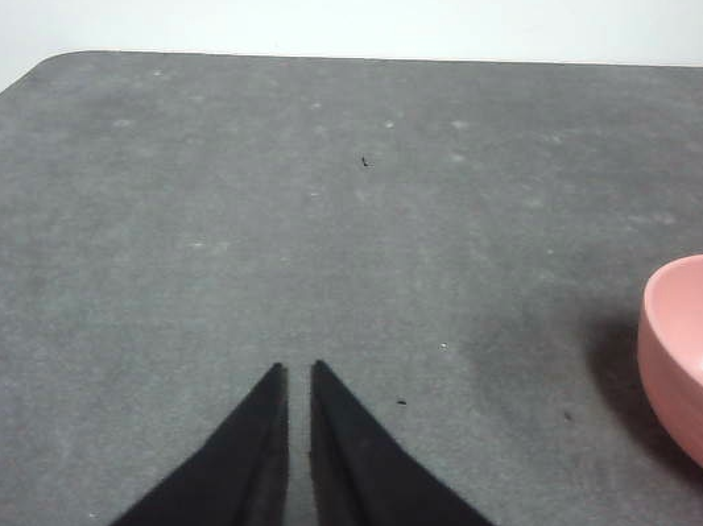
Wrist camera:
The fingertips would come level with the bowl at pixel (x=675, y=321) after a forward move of 138 mm.
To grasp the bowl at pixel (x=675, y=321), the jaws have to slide right.
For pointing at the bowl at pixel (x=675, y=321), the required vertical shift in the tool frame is down.
